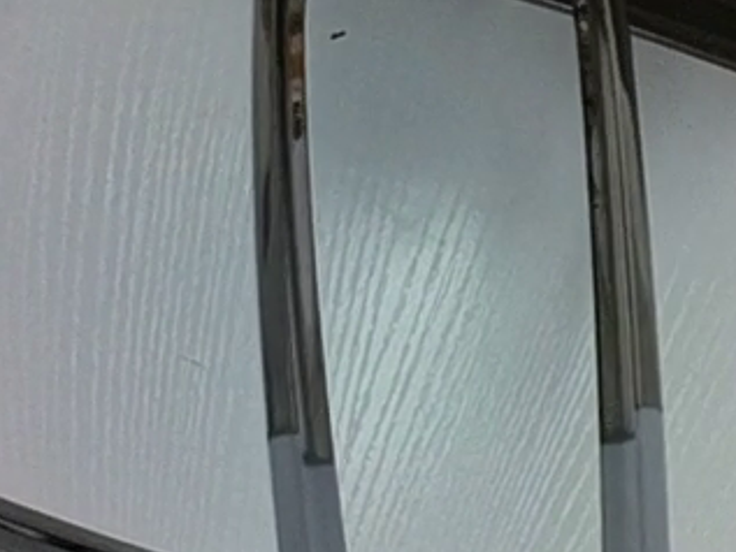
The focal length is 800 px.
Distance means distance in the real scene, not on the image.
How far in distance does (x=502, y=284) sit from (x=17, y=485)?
17.6 cm

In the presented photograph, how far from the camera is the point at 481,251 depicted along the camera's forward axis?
0.664ft

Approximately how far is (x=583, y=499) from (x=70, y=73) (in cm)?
18.9

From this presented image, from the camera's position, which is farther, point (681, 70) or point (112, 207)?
point (112, 207)

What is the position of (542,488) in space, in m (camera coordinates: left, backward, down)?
(-0.050, -0.226, 0.063)

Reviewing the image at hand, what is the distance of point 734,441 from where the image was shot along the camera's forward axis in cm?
21.4

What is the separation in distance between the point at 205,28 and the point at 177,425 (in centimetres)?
11.4

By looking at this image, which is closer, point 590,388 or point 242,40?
point 242,40

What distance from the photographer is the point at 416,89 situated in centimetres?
19.0

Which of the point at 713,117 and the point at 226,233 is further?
the point at 226,233

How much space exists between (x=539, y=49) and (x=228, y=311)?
0.350ft

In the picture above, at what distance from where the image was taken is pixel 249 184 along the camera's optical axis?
203 mm

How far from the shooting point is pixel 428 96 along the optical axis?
19.0cm

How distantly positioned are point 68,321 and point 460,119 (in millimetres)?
126

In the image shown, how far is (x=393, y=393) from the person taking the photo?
22.0cm

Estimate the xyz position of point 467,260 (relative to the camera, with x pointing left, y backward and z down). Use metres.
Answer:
(-0.026, -0.204, -0.004)

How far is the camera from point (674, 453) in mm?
217

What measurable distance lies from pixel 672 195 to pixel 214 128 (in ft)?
0.385

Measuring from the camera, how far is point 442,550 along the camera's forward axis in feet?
0.780

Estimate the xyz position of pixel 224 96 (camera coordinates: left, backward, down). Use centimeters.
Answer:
(3.7, -19.6, -4.5)

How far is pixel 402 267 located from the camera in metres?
0.206
